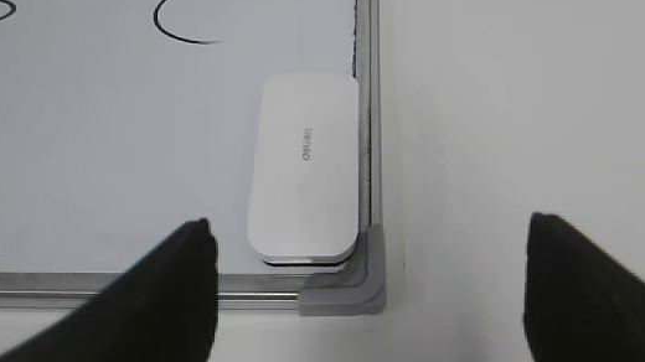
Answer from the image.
(1) The eraser at (x=305, y=170) less wide than 1.9 inches?
A. No
B. Yes
Solution: A. No
(2) Depth to the eraser at (x=305, y=170), please.
A. 14.0 inches
B. 6.7 inches
Solution: A. 14.0 inches
